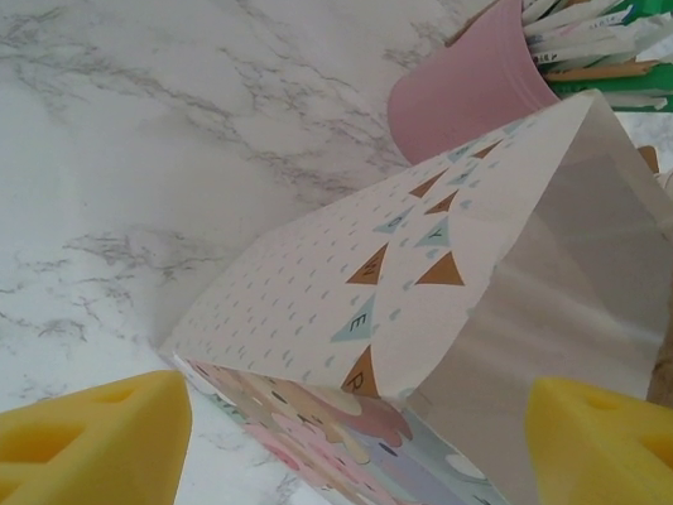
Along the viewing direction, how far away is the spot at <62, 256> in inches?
Roughly 12.3 in from the viewpoint.
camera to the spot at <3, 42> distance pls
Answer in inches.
Estimated at 12.3 in.
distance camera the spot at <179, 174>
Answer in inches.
13.9 in from the camera.
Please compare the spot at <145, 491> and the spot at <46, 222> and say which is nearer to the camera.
The spot at <145, 491> is nearer.
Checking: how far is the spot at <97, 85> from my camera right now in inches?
The camera is 13.2 in from the spot at <97, 85>.
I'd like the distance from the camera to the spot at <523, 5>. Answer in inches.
12.3 in from the camera.
